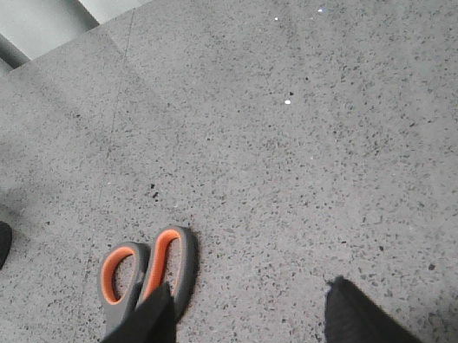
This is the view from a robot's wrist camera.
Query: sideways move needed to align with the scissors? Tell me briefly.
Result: Estimate: 7.0 cm left.
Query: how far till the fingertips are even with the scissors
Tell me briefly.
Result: It's 15.1 cm.
